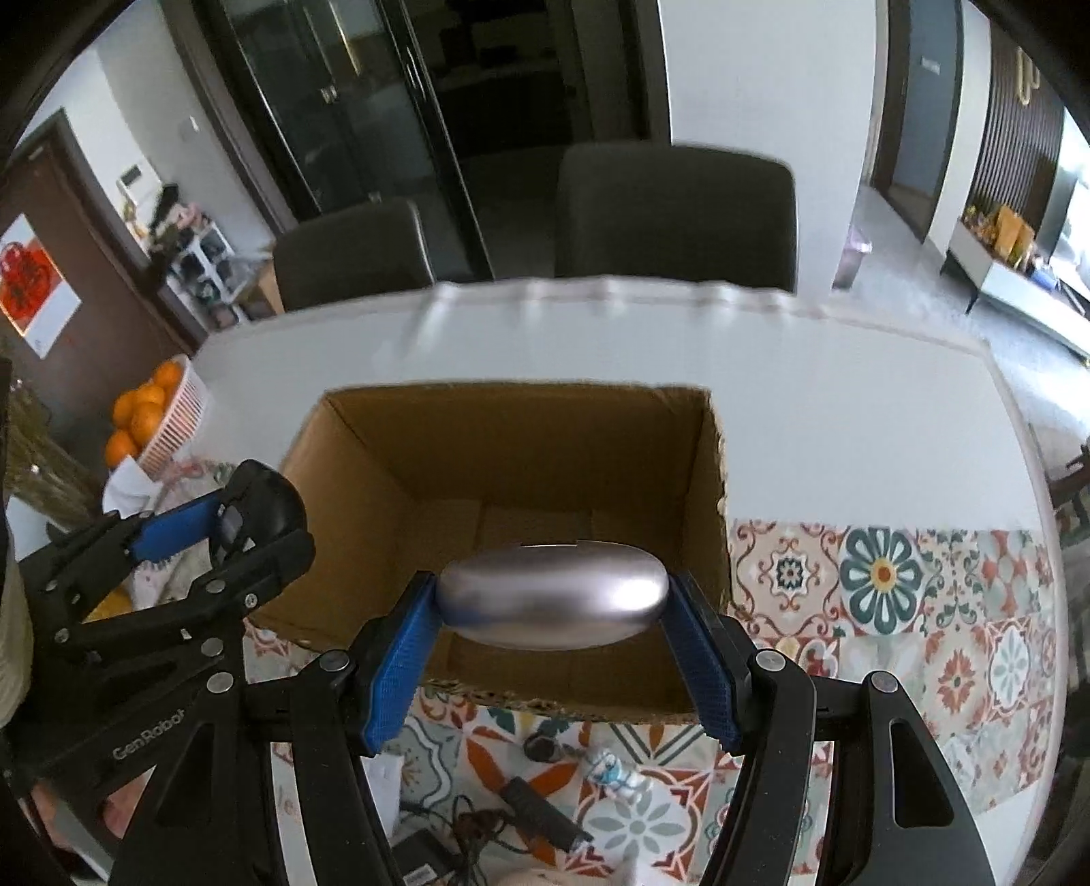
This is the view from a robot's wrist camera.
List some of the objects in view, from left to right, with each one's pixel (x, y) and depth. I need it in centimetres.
black chair: [368, 249], 55.2 cm
cardboard box: [394, 483], 33.0 cm
black chair: [694, 214], 51.2 cm
trash bin: [856, 247], 118.0 cm

